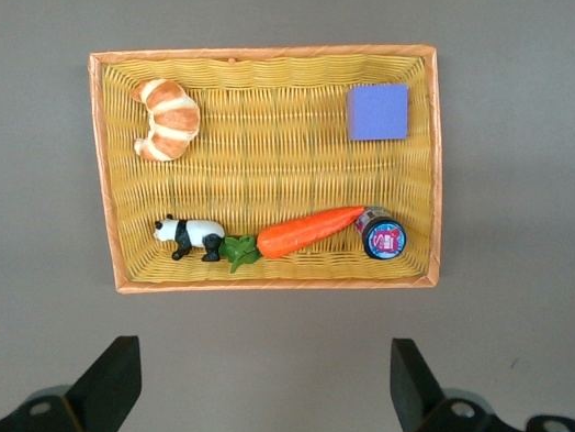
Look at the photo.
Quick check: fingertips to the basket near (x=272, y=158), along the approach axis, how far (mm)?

about 398 mm

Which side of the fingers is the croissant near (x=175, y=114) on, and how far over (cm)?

left 12.7 cm

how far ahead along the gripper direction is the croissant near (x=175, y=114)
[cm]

about 34.6 cm

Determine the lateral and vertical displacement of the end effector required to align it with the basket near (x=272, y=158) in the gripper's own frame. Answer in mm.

left 16 mm / up 84 mm

